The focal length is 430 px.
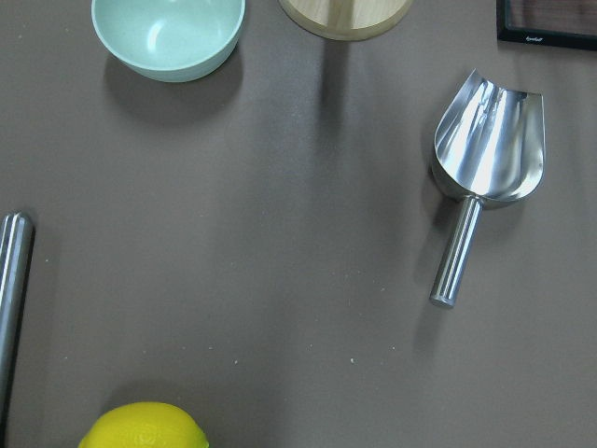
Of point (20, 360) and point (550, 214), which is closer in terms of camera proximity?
point (20, 360)

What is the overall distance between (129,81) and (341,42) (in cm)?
21.4

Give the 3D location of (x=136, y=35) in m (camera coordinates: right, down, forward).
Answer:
(-0.157, -0.181, 0.415)

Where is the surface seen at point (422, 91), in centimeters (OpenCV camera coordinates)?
(12.0, -12.9, 42.3)

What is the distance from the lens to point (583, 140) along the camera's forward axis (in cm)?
41.3

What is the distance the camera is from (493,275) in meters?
0.38

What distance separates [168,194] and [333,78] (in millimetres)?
195

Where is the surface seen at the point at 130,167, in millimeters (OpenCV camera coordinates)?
(-157, -51, 400)

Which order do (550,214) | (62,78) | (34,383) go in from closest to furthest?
1. (34,383)
2. (550,214)
3. (62,78)

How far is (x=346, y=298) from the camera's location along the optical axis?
375 millimetres

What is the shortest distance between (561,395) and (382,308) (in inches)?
6.41

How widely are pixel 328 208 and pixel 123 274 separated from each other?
19.0 centimetres

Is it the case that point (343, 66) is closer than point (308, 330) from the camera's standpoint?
No

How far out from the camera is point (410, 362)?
0.36 m

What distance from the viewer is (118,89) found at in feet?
1.37

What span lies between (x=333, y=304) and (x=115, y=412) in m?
0.19

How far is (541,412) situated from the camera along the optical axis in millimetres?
355

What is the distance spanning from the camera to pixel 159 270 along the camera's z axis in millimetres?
378

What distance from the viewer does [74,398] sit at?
1.157 ft

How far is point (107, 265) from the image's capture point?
1.241 feet

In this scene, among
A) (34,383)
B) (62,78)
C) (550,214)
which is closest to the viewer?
(34,383)

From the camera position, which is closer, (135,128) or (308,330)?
(308,330)

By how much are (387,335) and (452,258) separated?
8.9cm
